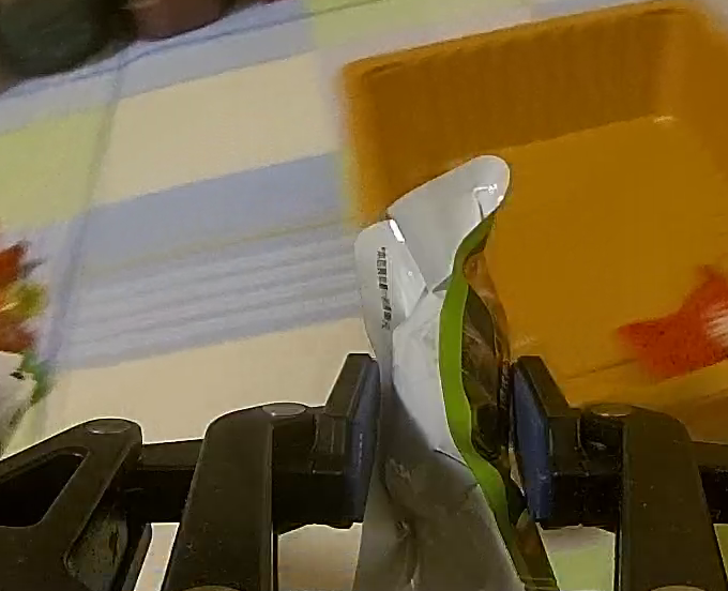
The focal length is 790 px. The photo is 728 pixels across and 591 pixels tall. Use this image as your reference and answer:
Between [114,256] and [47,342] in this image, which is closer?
[47,342]

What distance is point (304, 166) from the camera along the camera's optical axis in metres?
0.487

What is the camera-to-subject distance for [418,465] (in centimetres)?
12.6

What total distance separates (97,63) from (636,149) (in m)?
0.484

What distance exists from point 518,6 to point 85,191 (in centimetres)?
35.4

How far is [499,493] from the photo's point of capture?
0.389ft

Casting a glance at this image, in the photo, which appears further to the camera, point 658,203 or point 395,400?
point 658,203

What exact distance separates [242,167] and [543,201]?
19.6cm

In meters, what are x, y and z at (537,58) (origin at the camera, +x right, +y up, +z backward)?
(0.096, 0.131, -0.425)

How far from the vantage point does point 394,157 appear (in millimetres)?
428

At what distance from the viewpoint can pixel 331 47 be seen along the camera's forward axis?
0.595m

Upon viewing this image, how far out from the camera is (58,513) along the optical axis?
7.4 centimetres

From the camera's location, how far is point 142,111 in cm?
58.9

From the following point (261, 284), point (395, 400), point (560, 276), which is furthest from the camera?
point (261, 284)

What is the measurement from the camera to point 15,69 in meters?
0.687

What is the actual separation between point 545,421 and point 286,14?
620 millimetres

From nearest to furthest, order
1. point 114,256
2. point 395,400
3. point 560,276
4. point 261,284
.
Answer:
1. point 395,400
2. point 560,276
3. point 261,284
4. point 114,256

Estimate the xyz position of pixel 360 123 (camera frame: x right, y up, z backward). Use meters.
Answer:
(-0.002, 0.083, -0.384)

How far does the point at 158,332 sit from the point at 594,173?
247mm

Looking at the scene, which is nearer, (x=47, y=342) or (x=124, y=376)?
(x=124, y=376)

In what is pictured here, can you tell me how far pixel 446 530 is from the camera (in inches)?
4.83

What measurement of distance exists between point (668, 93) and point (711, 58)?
0.049 metres

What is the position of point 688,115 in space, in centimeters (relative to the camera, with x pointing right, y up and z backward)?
(18.3, 9.9, -41.9)
